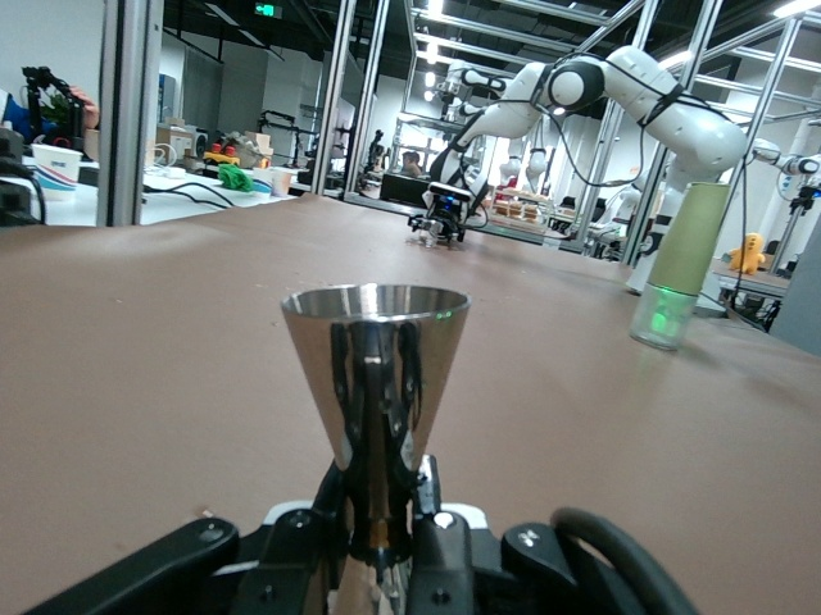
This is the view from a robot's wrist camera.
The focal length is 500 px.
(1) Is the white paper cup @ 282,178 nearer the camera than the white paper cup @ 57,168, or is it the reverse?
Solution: The white paper cup @ 57,168.
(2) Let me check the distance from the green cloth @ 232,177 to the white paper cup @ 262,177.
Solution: 110 millimeters.
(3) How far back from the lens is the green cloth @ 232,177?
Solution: 1574 millimeters.
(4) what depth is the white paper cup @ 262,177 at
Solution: 1540 millimeters.
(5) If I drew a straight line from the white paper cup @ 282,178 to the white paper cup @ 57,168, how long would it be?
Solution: 869 millimeters.
